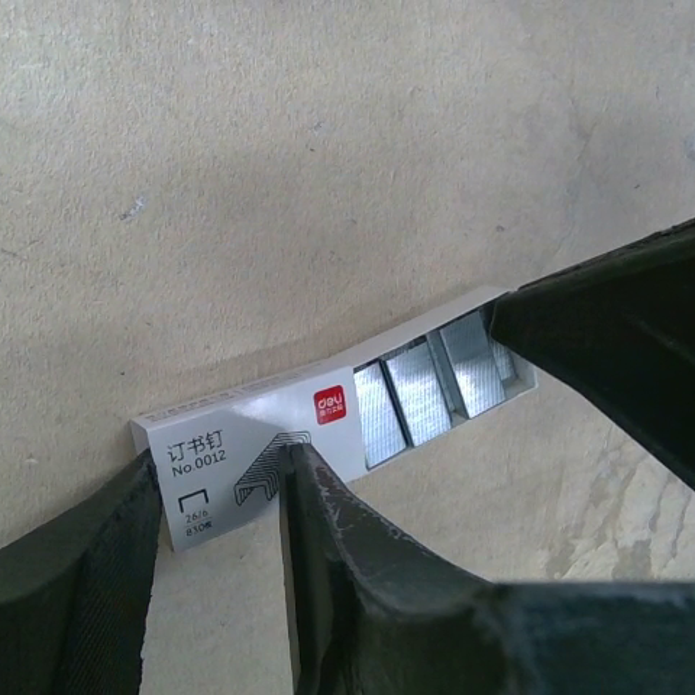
[request] Is the red label located at 327,398 located at the right of the gripper, in this picture?
[reply] yes
